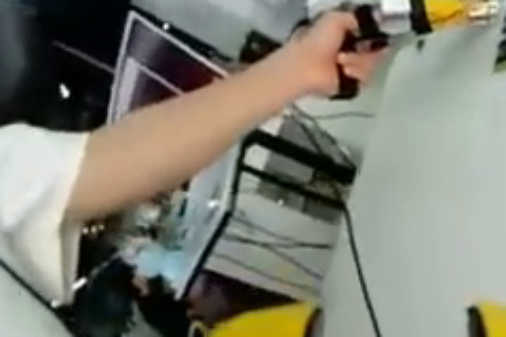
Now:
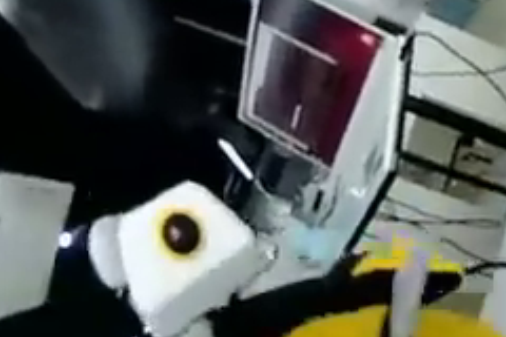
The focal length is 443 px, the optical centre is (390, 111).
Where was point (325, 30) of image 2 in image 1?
[183, 70]
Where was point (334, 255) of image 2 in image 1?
[186, 277]
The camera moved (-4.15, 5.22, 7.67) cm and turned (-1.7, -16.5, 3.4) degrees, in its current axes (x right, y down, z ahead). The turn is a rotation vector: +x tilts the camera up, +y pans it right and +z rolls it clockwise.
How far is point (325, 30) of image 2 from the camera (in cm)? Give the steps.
Same point in image 1: (183, 70)
Lens distortion: too large to triangulate
Depth ≈ 67.2 cm
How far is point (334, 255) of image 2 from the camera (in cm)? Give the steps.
Same point in image 1: (186, 277)
Lens distortion: too large to triangulate
Depth ≈ 66.7 cm
